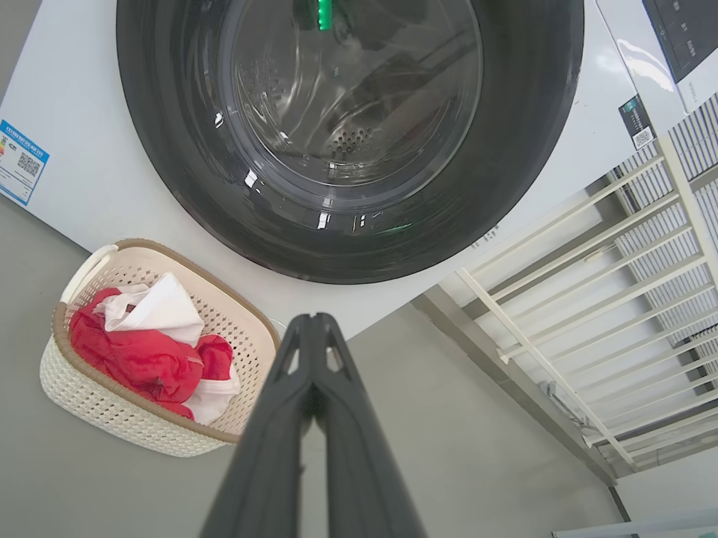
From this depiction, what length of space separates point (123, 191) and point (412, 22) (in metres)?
0.424

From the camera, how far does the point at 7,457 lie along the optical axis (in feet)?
1.123

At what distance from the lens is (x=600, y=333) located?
2.001 metres

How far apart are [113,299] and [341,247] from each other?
314 mm

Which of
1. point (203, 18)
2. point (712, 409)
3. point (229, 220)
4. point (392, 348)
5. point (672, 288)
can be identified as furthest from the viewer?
point (712, 409)

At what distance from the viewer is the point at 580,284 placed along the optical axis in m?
1.856

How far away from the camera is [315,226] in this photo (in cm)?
50.6

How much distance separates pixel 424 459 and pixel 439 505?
116mm

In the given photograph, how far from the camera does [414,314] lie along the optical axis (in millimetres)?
1592

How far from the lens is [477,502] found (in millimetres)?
1087

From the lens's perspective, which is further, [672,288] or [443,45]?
[672,288]

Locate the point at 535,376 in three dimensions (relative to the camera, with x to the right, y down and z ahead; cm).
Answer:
(105.7, 64.8, 224.0)

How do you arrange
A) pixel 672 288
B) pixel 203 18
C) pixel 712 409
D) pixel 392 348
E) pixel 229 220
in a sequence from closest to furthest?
pixel 203 18, pixel 229 220, pixel 392 348, pixel 672 288, pixel 712 409

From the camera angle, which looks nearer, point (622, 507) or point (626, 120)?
point (626, 120)

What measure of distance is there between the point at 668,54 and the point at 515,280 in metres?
1.594

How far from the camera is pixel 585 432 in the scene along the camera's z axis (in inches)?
96.87

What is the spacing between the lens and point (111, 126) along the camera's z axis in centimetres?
43.6

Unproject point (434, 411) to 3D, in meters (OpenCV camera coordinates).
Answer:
(0.250, 0.476, 1.213)

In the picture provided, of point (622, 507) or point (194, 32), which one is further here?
point (622, 507)

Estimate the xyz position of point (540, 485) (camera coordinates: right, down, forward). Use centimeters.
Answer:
(78.5, 93.8, 157.7)

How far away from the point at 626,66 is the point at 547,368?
1.962 m

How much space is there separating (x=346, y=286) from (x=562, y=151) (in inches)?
13.46

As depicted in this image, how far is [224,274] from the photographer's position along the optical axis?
0.569 metres
